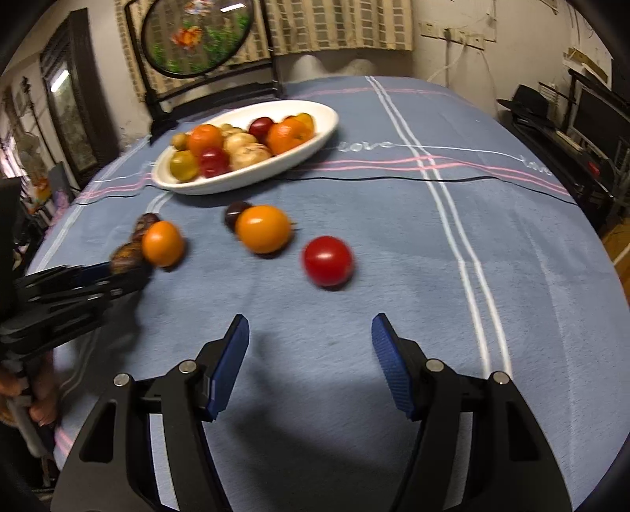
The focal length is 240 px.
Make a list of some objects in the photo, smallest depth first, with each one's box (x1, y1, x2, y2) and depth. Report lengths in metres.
- red tomato: [302, 236, 354, 287]; 0.138 m
- orange fruit: [235, 205, 292, 254]; 0.161 m
- orange fruit: [142, 221, 185, 267]; 0.169 m
- dark brown fruit: [224, 201, 252, 233]; 0.183 m
- dark brown fruit: [130, 213, 161, 242]; 0.206 m
- orange fruit: [267, 117, 313, 155]; 0.223 m
- beige potato: [231, 143, 272, 171]; 0.224 m
- dark red fruit: [199, 147, 230, 178]; 0.230 m
- orange fruit: [187, 124, 224, 158]; 0.239 m
- beige potato: [223, 133, 257, 155]; 0.244 m
- yellow fruit: [169, 150, 199, 182]; 0.248 m
- orange fruit: [295, 113, 315, 134]; 0.257 m
- yellow fruit: [171, 133, 189, 151]; 0.259 m
- dark red fruit: [248, 117, 275, 144]; 0.264 m
- white oval plate: [152, 100, 339, 195]; 0.283 m

